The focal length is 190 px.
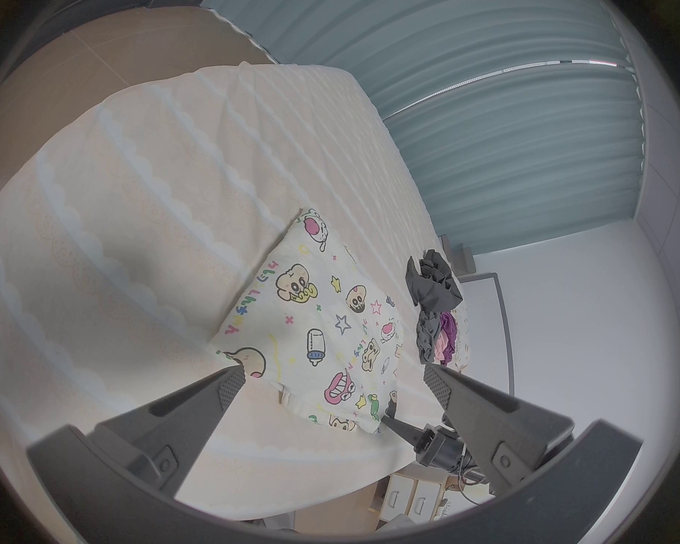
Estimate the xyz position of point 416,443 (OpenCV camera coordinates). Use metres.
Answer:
(0.113, 0.247, 0.208)

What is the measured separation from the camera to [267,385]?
6.50 inches

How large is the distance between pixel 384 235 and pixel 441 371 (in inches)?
17.67

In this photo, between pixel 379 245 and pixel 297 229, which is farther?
pixel 379 245

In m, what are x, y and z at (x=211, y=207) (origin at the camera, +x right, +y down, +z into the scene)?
(-0.127, -0.065, 0.162)

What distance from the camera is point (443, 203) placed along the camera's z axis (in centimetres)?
154.8

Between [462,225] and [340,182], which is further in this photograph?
[462,225]

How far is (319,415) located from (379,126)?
1.095 metres

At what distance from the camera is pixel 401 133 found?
3.788 ft

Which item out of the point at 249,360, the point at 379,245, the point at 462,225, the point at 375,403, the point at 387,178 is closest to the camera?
the point at 249,360

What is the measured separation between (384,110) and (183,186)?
4.687 ft

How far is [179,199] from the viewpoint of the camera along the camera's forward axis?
0.137 metres

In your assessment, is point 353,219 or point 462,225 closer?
point 353,219

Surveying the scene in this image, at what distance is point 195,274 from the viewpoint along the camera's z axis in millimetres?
141

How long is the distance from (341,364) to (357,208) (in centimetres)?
31.6

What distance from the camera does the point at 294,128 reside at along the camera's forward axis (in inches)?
11.34

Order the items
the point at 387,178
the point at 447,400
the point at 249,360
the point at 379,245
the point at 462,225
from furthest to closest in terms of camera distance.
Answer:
1. the point at 462,225
2. the point at 387,178
3. the point at 379,245
4. the point at 249,360
5. the point at 447,400

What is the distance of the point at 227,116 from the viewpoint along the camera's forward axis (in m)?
0.184

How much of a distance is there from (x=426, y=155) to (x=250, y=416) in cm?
166.5

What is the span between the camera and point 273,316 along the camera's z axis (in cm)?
15.8

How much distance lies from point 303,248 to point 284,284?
0.052m

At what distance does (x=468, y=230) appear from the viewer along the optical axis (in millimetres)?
1706

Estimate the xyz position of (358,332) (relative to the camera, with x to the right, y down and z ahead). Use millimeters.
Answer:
(24, 79, 243)
